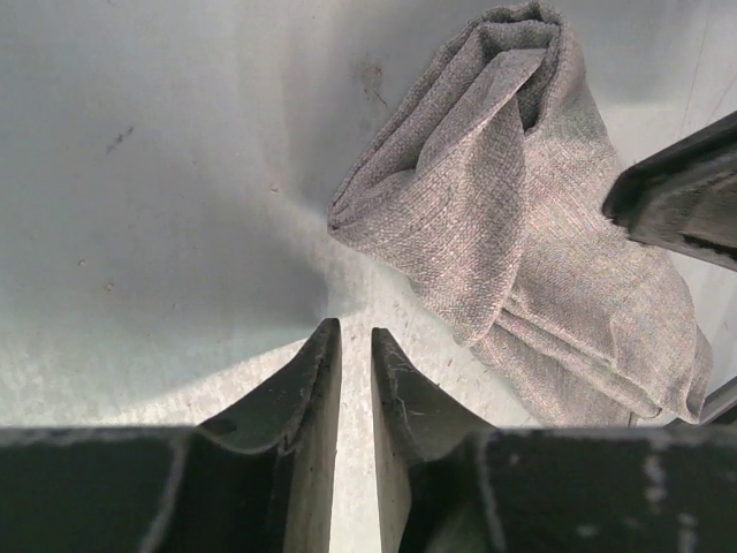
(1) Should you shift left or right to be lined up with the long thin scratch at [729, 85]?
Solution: Right
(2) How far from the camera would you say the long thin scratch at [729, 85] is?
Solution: About 23.3 cm
